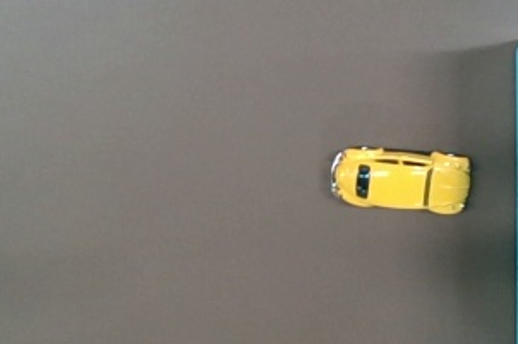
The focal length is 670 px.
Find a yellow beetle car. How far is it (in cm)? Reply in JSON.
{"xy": [371, 178], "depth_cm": 50.7}
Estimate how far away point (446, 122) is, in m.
0.529
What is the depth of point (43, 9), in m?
0.512
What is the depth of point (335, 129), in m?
0.530
